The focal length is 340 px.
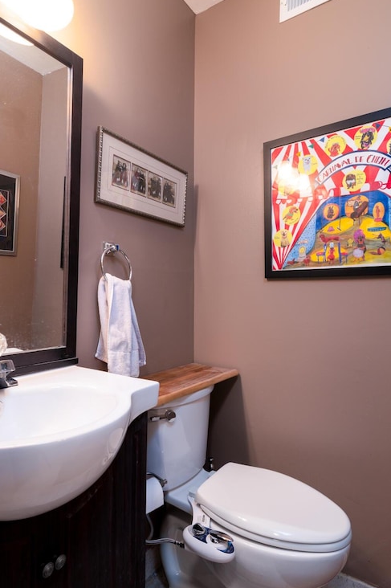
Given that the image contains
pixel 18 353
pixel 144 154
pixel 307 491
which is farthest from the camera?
pixel 144 154

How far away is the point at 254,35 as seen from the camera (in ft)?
5.05

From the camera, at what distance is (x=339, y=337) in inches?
52.0

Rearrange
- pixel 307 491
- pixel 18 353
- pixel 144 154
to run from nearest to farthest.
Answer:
pixel 18 353, pixel 307 491, pixel 144 154

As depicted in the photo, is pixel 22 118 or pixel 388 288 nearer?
pixel 22 118

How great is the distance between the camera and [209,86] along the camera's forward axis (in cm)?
167

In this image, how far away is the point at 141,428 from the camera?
858 mm

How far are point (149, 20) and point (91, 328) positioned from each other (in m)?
1.31

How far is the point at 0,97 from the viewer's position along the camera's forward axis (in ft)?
2.98

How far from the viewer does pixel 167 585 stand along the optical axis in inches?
51.4

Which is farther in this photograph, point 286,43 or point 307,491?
point 286,43

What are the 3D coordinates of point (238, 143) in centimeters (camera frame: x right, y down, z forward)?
(19, -69, 158)

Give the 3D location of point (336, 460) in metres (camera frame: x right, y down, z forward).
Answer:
(0.53, 0.64, 1.32)

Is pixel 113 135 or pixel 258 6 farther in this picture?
pixel 258 6

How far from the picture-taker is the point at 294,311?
4.65ft

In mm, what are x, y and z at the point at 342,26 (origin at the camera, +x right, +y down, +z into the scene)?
(564, -1029, 1335)

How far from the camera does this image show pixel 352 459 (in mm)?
1292

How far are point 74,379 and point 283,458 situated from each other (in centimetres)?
98

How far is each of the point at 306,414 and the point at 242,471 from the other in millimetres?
350

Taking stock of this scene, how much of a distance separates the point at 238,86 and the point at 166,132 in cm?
41

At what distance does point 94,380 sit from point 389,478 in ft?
3.55

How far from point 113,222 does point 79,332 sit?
0.42 metres

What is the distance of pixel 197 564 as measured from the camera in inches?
46.8
